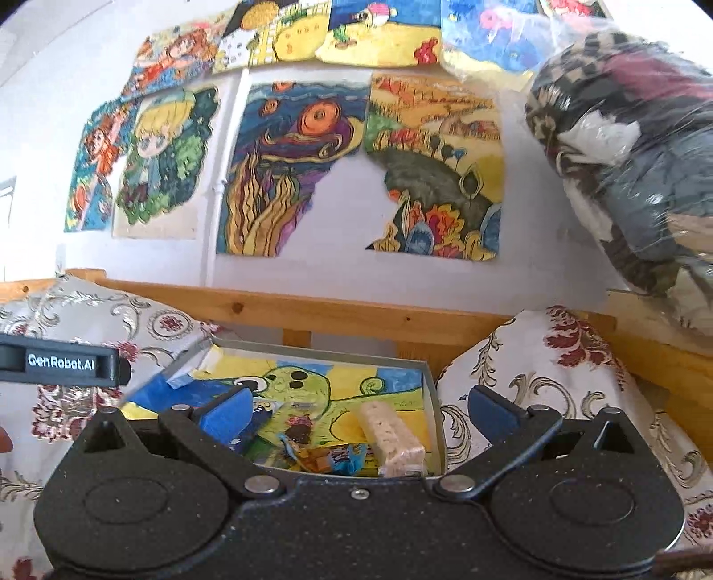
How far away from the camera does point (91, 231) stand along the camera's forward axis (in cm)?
62.7

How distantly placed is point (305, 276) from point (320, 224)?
0.10 metres

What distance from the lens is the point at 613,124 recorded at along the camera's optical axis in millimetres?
260

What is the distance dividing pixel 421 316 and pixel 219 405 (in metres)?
0.44

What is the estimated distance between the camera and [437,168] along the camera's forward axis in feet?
1.83

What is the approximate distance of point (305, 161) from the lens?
578 mm

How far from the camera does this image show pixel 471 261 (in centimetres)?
57.5

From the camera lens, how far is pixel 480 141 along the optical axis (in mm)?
548

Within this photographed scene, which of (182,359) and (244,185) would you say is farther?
(244,185)

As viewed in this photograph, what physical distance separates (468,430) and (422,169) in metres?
0.45

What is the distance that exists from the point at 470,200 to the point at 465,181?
3.5cm

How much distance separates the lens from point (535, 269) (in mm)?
565

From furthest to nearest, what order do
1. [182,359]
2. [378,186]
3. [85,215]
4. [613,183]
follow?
[85,215] > [378,186] > [182,359] > [613,183]

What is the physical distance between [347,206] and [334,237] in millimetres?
62

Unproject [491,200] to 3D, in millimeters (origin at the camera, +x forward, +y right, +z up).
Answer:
(559, 242, 198)

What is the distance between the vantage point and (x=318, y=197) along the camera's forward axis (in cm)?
58.4

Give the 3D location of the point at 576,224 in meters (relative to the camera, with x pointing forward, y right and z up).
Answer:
(0.546, 0.429, 0.166)

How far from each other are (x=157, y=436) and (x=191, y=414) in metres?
0.01

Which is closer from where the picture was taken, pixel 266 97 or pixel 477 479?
pixel 477 479

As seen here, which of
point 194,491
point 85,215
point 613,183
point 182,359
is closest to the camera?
point 194,491

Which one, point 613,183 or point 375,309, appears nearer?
point 613,183

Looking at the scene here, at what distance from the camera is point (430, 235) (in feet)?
1.89

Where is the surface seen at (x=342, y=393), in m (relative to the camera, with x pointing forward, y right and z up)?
(0.450, -0.025, -0.117)
